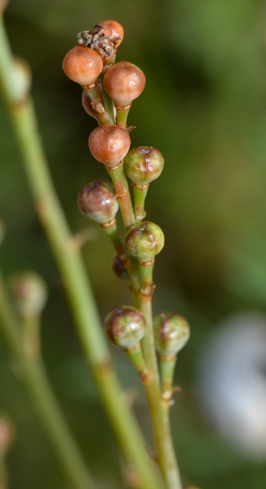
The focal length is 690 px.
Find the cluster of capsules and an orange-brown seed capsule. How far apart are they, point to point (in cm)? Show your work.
Cluster of capsules: pixel (106, 196), depth ≈ 9.6 cm
Orange-brown seed capsule: pixel (124, 82), depth ≈ 8.5 cm
Gap in the image plane ≈ 1.4 cm
Depth gap = 9.6 − 8.5 = 1.1 cm
Total distance = √(gap in the image plane² + depth gap²) = √(1.4² + 1.1²) = 1.8 cm
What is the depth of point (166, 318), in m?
0.105
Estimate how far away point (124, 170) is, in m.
0.096
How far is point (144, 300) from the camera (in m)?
0.099
